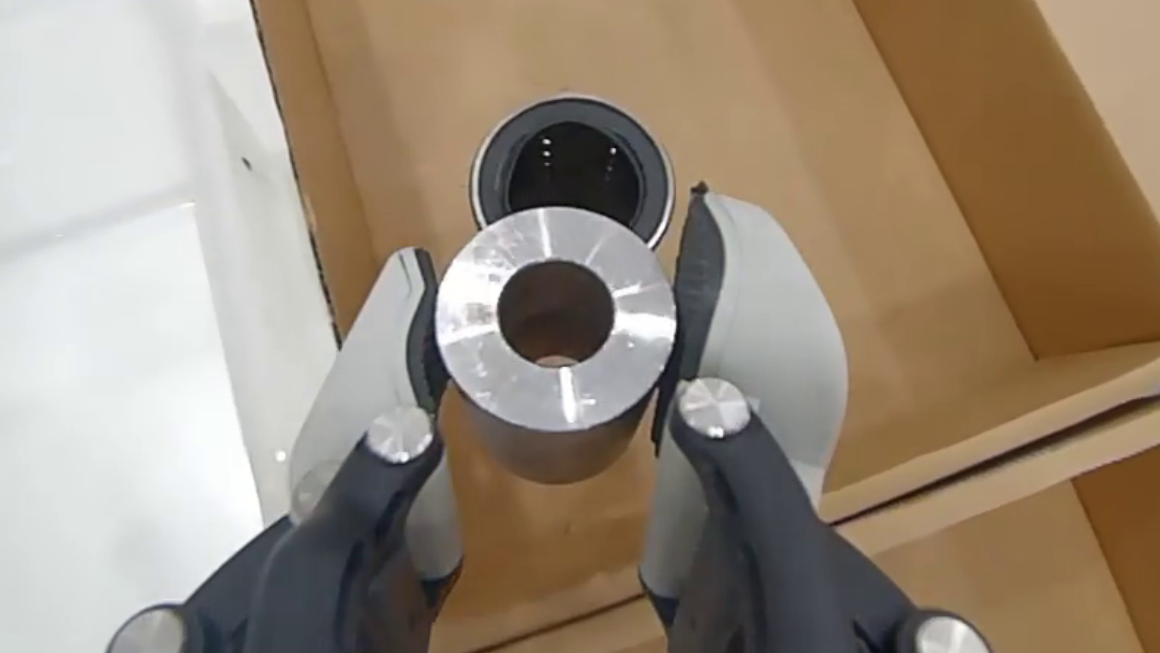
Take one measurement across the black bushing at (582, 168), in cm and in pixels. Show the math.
True span ~ 4.8 cm
Opposite edges: (477, 156), (671, 179)
Apparent span = sqrt((671 - 477)**2 + (179 - 156)**2) = 195 px
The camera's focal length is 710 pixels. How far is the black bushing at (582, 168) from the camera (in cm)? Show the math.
Distance = focal length * true span / apparent span = 710 * 4.8 / 195 = 17.5 cm
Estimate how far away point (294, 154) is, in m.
0.178
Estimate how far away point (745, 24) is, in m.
0.262
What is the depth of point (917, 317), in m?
0.233
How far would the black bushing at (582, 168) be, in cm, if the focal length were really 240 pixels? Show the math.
Distance = focal length * true span / apparent span = 240 * 4.8 / 195 = 5.9 cm
